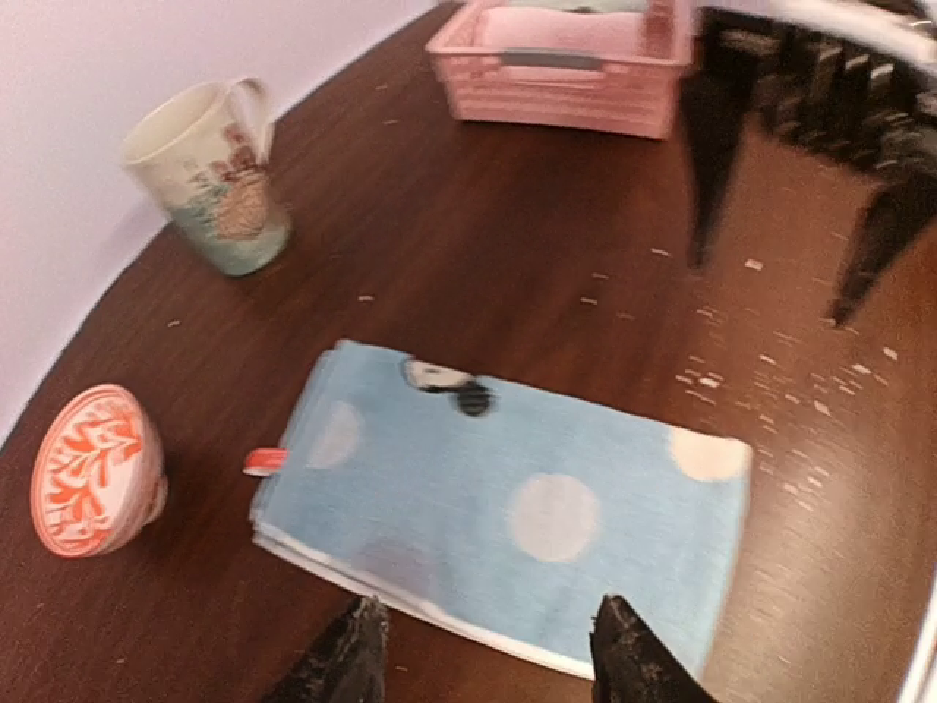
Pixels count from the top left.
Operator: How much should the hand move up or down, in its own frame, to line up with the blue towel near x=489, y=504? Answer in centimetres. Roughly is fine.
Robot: Down 7 centimetres.
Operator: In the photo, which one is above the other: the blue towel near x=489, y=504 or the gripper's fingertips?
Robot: The blue towel near x=489, y=504.
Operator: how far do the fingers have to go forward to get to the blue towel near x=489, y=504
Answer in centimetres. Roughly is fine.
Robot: 13 centimetres.
